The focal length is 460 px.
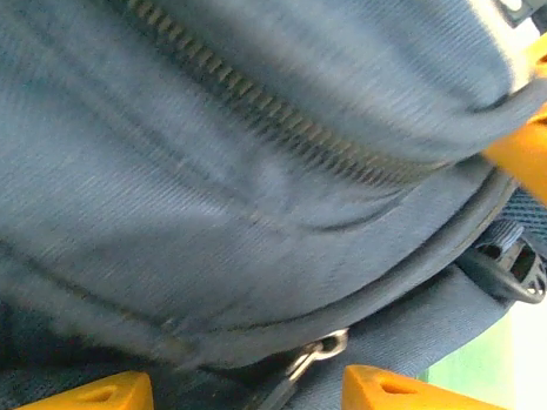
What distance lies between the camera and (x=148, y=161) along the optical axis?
68 mm

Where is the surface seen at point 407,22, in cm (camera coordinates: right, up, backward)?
(1.9, 2.6, -6.9)

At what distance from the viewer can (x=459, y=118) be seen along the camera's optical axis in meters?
0.075

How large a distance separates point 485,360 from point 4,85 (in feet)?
0.931

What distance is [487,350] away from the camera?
27.3cm

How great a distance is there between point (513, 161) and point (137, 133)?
83 millimetres

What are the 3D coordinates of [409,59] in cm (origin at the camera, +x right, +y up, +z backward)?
(2.0, 2.1, -6.9)

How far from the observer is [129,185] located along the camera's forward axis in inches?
2.65

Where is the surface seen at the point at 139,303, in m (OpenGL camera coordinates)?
(-0.024, -0.018, -0.080)

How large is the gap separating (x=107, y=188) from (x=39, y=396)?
0.045m

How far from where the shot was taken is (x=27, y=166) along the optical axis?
0.206 feet

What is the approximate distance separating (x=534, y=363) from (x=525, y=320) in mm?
28

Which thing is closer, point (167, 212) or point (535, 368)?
point (167, 212)

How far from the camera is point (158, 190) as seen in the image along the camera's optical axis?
6.9 cm

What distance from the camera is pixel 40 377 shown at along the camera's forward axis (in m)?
0.083

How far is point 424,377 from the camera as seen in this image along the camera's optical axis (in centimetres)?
22.2

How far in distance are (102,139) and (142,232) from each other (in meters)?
0.015

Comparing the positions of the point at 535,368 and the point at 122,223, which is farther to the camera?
the point at 535,368

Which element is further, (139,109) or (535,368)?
(535,368)

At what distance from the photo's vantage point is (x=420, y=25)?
69mm
